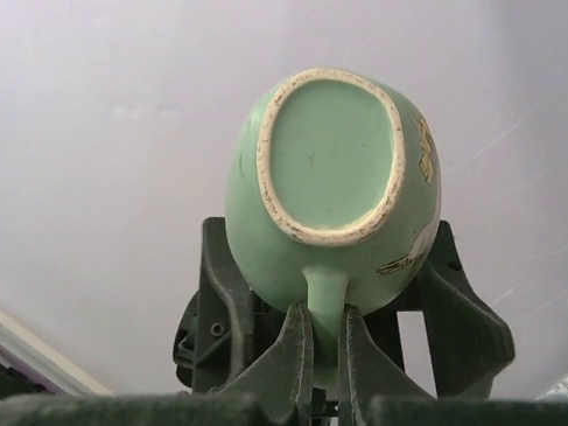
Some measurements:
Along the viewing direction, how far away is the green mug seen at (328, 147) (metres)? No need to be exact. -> Approximately 0.12 metres
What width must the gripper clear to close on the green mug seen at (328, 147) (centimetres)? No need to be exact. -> Approximately 7 centimetres
